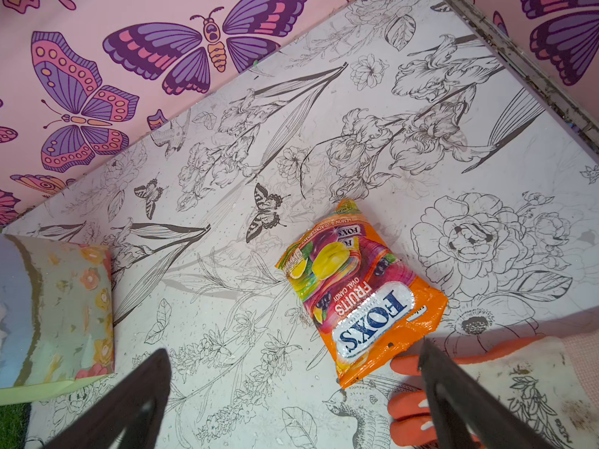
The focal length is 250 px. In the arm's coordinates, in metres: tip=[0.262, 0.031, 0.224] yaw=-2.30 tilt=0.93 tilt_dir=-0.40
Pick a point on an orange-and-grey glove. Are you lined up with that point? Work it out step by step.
Orange-and-grey glove: at (486, 373)
Spot straight below the gripper: (366, 341)
Gap right in the image ~ 0.096 m
Gap up in the image ~ -0.022 m
Image right, in the arm's axes = (cos(yaw), sin(yaw)) = (cos(-2.30), sin(-2.30)) = (-0.666, -0.746)
Image up, in the arm's axes = (-sin(yaw), cos(yaw)) = (0.746, -0.666)
Move = gap right * image right + gap up * image up = 0.096 * (-0.666, -0.746) + (-0.022) * (0.746, -0.666) = (-0.080, -0.057) m
Goal = tip + move = (0.262, 0.031) + (-0.080, -0.057) = (0.182, -0.026) m
Distance to move = sqrt((-0.080)**2 + (-0.057)**2) = 0.098 m
Lined up (within 0.02 m)? 0.098 >= 0.02, so no
